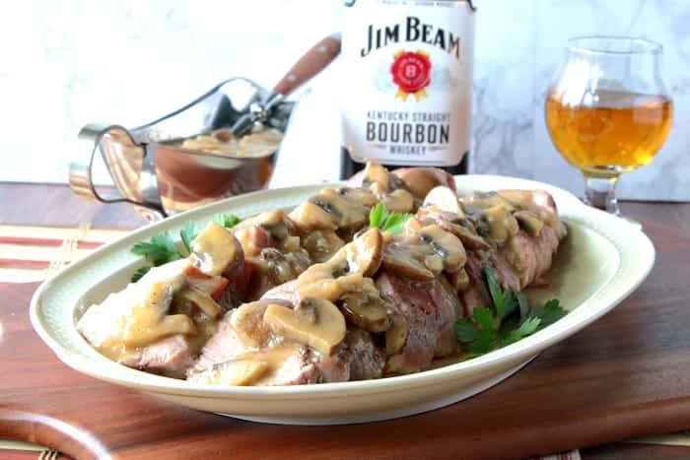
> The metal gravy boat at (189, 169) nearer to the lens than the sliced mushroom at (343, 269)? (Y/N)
N.
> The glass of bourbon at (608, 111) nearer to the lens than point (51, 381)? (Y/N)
N.
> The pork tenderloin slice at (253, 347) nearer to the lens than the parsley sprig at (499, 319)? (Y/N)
Y.
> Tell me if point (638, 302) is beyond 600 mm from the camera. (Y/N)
Y.
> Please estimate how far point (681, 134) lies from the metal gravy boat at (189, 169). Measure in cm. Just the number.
43.4
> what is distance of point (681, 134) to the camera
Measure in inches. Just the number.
47.6
